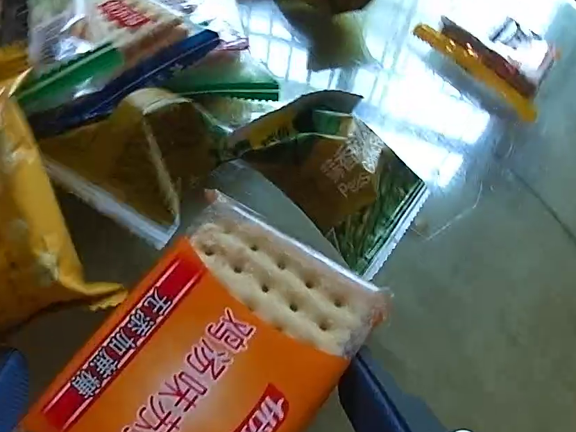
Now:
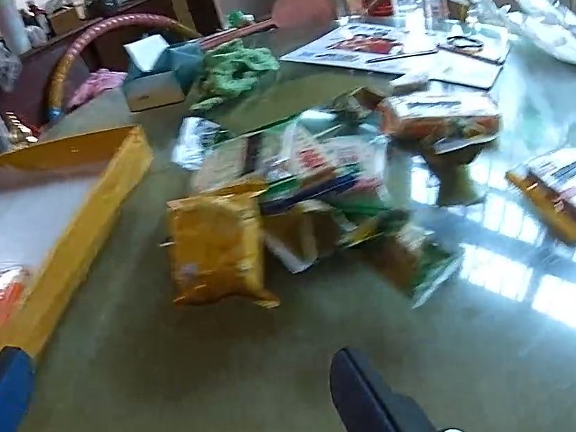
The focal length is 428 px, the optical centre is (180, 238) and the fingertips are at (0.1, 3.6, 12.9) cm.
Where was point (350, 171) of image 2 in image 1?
[202, 25]
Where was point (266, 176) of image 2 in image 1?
[49, 52]
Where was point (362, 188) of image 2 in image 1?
[221, 54]
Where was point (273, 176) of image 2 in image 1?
[63, 53]
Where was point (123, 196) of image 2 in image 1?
out of view
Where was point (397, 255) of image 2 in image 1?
[335, 179]
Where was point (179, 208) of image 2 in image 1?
out of view
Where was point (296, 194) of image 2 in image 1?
[111, 80]
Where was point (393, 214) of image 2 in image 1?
[319, 98]
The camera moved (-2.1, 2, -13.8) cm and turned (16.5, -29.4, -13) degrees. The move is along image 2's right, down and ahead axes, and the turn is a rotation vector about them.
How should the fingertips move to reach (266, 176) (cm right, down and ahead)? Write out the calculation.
In image 1: (49, 52)
Lens distortion: too large to triangulate
Estimated depth ≈ 26.0 cm
Right of the camera ≈ 5.3 cm
Down from the camera ≈ -3.9 cm
From the fingertips = (right, down, depth) - fingertips = (5.3, -3.9, 26.0) - (0.1, 3.6, 12.9) = (5.2, -7.5, 13.1) cm
Between the fingers? no
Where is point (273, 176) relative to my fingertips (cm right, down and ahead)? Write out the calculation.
In image 1: (63, 53)
Lens distortion: too large to triangulate
Estimated depth ≈ 26.2 cm
Right of the camera = (x - centre x) · depth / focal length = (273 - 180) · 26.2 / 428 = 5.7 cm
Down from the camera = (y - centre y) · depth / focal length = (176 - 238) · 26.2 / 428 = -3.8 cm
From the fingertips = (right, down, depth) - fingertips = (5.7, -3.8, 26.2) - (0.1, 3.6, 12.9) = (5.6, -7.4, 13.3) cm
Between the fingers? no
